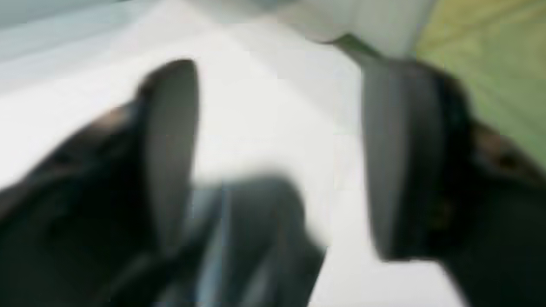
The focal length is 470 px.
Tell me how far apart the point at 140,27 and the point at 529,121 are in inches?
21.43

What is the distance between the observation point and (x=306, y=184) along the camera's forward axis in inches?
19.81

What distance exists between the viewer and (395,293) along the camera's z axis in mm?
432

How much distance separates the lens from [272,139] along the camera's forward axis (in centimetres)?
54.0

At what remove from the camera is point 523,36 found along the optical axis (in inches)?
29.75

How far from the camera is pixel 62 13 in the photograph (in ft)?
2.045

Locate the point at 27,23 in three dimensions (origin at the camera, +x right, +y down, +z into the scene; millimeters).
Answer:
(-317, -168, 607)

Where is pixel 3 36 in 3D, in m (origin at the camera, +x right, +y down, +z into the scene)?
(-0.344, -0.151, 0.603)

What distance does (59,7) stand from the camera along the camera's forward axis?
60.9 centimetres

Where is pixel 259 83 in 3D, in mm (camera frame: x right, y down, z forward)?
(-17, -91, 602)

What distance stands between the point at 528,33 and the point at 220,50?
51.9 cm

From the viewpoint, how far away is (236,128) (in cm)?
54.7

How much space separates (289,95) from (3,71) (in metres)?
0.346

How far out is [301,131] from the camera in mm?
553

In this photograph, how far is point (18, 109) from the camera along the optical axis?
1.744ft

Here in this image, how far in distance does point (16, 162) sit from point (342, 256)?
13.32 inches

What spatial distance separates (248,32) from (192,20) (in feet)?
0.274

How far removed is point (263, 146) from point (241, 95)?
3.43 inches
